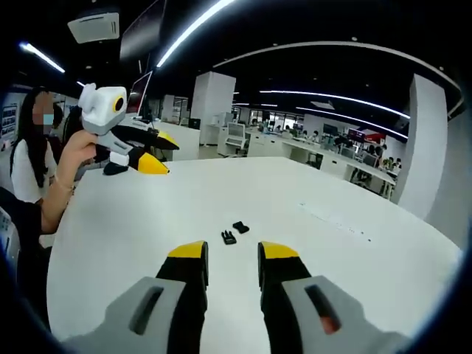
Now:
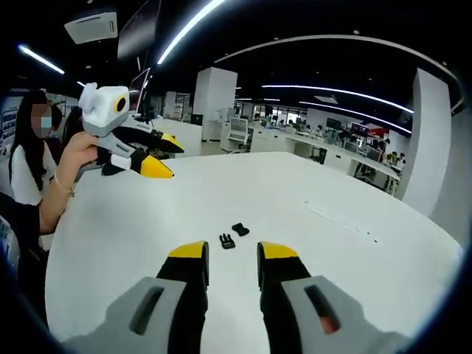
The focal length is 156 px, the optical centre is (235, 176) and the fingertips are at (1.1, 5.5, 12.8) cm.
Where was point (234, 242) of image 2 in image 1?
[235, 239]
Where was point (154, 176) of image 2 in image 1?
[150, 172]
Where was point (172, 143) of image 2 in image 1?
[168, 141]
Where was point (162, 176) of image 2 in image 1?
[158, 172]
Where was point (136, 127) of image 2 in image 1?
[132, 125]
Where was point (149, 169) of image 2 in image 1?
[145, 165]
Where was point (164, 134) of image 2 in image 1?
[160, 132]
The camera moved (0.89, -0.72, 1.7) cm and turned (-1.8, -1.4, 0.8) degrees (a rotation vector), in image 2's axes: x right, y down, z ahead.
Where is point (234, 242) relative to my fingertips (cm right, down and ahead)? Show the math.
Same point in image 1: (235, 239)
Lens distortion: small
Without the rotation = (235, 239) rotated by (1.8, 1.4, -0.8) degrees = (240, 233)
Parallax in y = 233 − 242 = -9 px, too small to triangulate
Estimated depth ≈ 23.8 cm
Right of the camera ≈ -0.2 cm
Down from the camera ≈ 10.9 cm
Offset = (right, down, depth) − fingertips = (-0.2, 10.9, 23.8) − (1.1, 5.5, 12.8) = (-1.3, 5.4, 11.0) cm
Between the fingers? no
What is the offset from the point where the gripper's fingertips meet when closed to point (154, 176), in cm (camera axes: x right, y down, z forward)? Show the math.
Same point in image 1: (150, 172)
Lens distortion: too large to triangulate
Estimated depth ≈ 20.9 cm
Right of the camera ≈ -11.9 cm
Down from the camera ≈ 0.0 cm
Offset = (right, down, depth) − fingertips = (-11.9, 0.0, 20.9) − (1.1, 5.5, 12.8) = (-13.0, -5.5, 8.1) cm
Between the fingers? no
